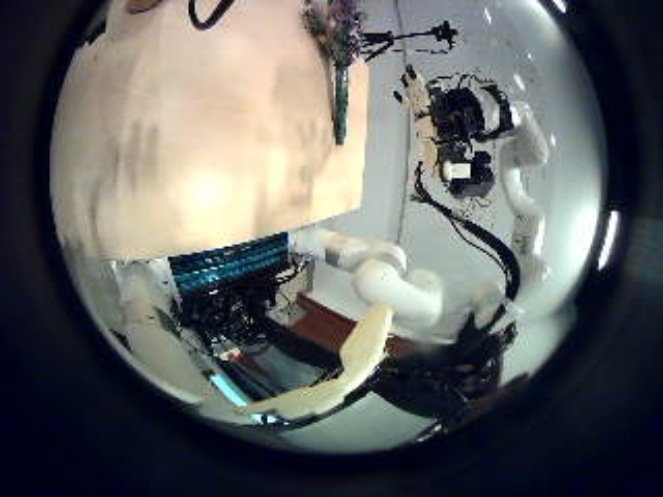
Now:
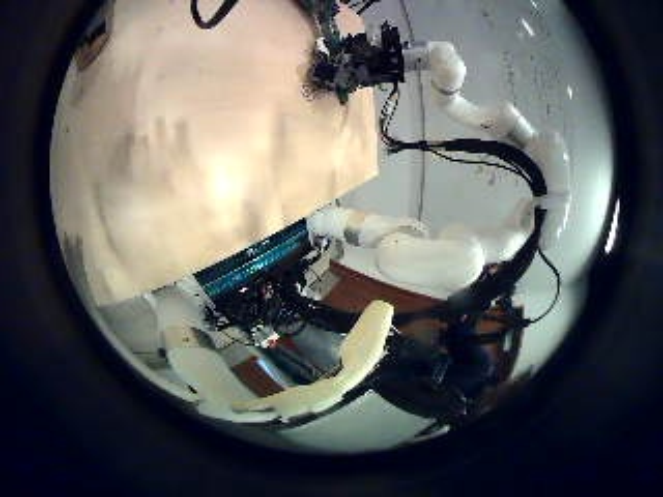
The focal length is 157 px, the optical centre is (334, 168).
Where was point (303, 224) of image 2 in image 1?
[285, 238]
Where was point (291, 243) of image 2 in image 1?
[269, 255]
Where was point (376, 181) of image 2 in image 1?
[359, 213]
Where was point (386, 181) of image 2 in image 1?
[368, 215]
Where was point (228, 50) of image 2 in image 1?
[260, 65]
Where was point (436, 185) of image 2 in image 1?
[414, 226]
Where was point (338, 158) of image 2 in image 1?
[328, 183]
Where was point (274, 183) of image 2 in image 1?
[270, 190]
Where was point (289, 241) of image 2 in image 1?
[268, 253]
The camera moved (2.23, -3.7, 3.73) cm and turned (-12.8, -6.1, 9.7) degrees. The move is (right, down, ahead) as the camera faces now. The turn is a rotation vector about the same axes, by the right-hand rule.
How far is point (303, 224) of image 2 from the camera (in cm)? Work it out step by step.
Same point in image 1: (285, 238)
Lens distortion: too large to triangulate
Depth ≈ 43.6 cm
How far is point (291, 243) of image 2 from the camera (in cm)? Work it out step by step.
Same point in image 1: (269, 255)
Lens distortion: too large to triangulate
Depth ≈ 40.4 cm
